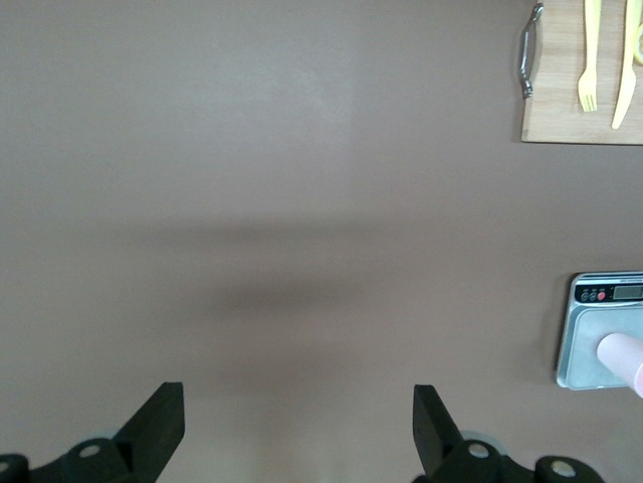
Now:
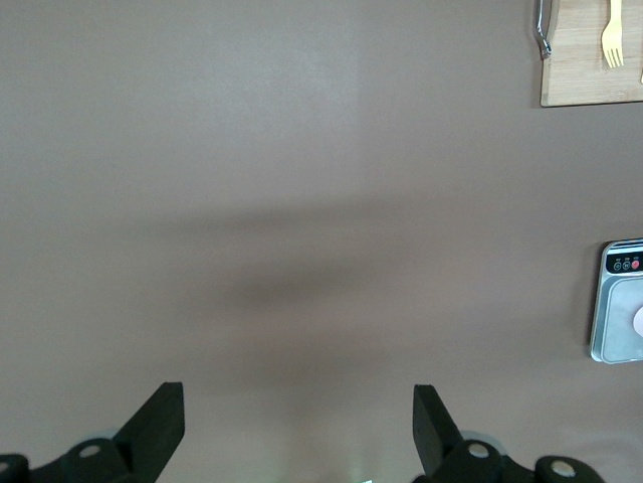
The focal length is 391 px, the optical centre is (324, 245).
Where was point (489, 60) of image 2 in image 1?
[476, 95]
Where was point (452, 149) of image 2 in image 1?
[437, 174]
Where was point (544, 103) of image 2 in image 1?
[524, 138]
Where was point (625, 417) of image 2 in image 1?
[586, 443]
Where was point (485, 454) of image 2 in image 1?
on the gripper
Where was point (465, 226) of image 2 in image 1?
[445, 249]
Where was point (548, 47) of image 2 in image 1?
[530, 88]
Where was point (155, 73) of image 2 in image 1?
[157, 79]
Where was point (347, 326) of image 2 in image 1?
[325, 338]
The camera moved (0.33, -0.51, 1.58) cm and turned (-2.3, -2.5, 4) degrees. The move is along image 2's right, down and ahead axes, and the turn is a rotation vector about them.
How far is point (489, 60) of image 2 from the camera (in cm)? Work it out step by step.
In image 1: (476, 95)
Lens distortion: small
With the camera's turn undone = (476, 95) rotated by (2.3, 2.5, -4) degrees = (487, 63)
Disparity in y = 63 - 60 = 3 px, too small to triangulate
Depth by eye ≈ 50.3 cm
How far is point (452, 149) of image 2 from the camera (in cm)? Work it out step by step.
In image 1: (437, 174)
Lens distortion: small
With the camera's turn undone = (437, 174) rotated by (2.3, 2.5, -4) degrees = (451, 148)
Disparity in x = 451 - 452 = -1 px, too small to triangulate
Depth by eye ≈ 52.9 cm
